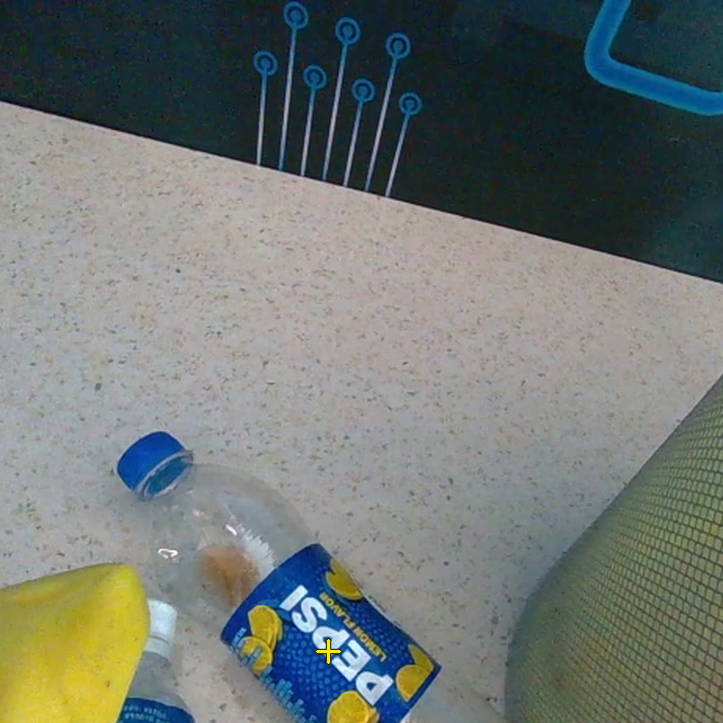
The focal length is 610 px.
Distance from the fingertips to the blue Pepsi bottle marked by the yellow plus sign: 17.0 cm.
